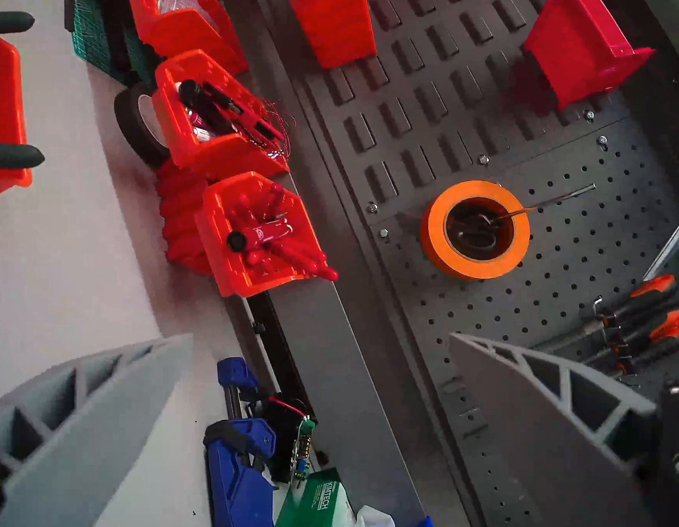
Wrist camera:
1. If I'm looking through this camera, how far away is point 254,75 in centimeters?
Approximately 51.3 cm
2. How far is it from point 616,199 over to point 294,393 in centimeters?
Approximately 51.2 cm
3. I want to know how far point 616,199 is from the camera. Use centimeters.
Approximately 43.9 cm
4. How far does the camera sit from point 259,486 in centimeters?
Approximately 35.5 cm
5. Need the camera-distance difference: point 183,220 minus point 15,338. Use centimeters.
Approximately 20.9 cm
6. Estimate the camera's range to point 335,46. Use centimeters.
Approximately 43.7 cm
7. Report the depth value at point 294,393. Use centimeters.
Approximately 56.8 cm
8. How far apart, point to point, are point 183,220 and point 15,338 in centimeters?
Approximately 23.3 cm
